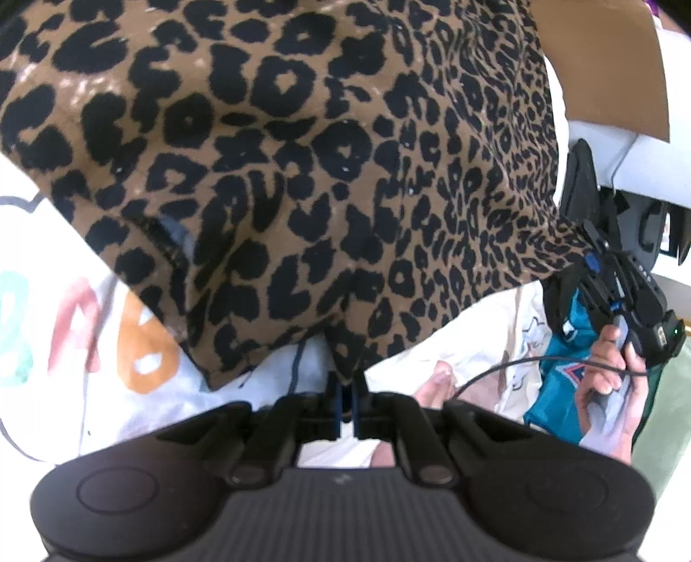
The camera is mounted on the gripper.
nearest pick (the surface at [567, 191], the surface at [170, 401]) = The surface at [170, 401]
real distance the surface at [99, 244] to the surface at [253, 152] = 6.0cm
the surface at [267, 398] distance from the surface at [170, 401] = 4.4cm
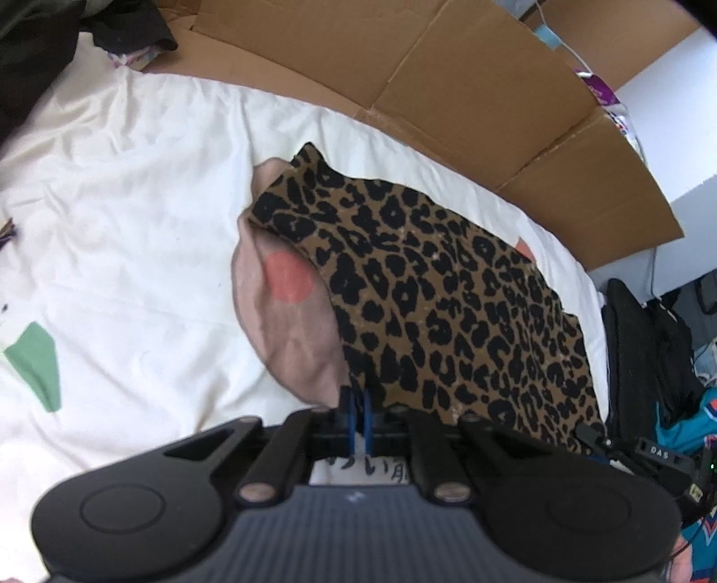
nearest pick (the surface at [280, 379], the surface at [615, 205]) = The surface at [280, 379]
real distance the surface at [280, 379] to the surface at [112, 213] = 16.3cm
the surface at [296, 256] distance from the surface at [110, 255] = 13.1cm
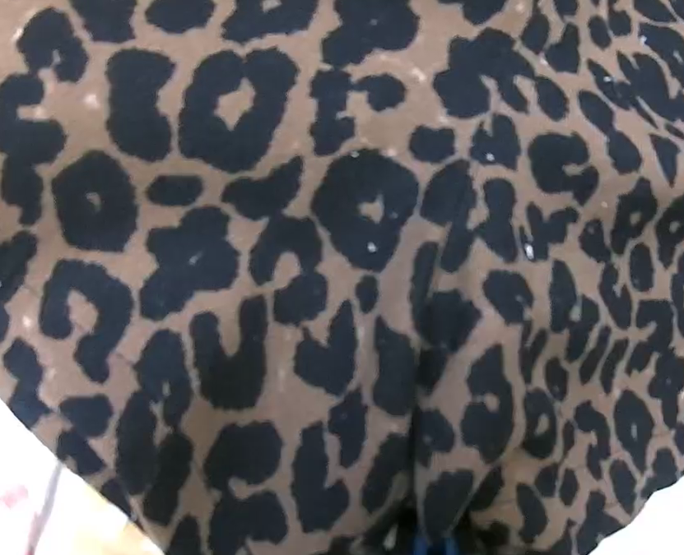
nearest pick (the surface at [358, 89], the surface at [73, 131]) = The surface at [73, 131]
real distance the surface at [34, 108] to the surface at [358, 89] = 6.9cm
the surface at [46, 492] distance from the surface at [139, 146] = 7.3cm
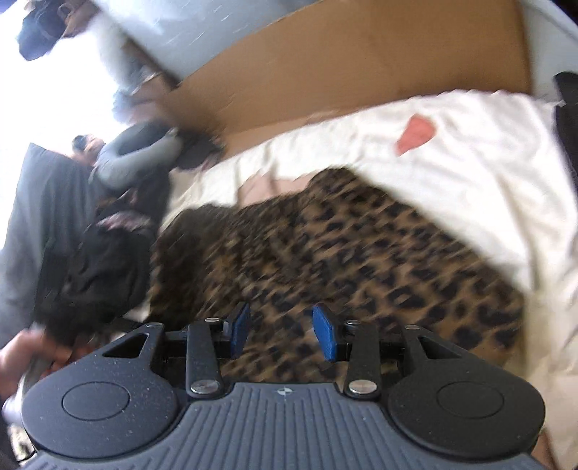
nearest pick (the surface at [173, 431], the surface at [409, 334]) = The surface at [173, 431]
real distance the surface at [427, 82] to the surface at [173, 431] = 45.5cm
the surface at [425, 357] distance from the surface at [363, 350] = 1.9cm
